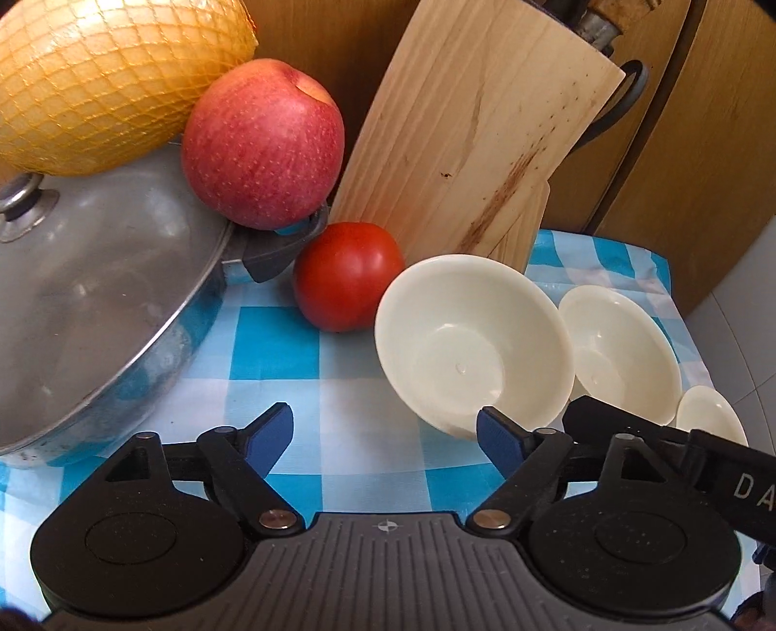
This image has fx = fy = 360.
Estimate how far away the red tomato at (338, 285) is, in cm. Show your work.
Real size: about 6.9 cm
Edge pixels: (316, 326), (372, 224)
Size in the image = sqrt((372 - 316)^2 + (326 - 224)^2) = 116 px
Distance = focal length * real size / size in the image = 360 * 6.9 / 116 = 21.4 cm
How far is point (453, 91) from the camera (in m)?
0.15
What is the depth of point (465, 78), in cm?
14.8
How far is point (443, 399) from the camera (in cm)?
20.5
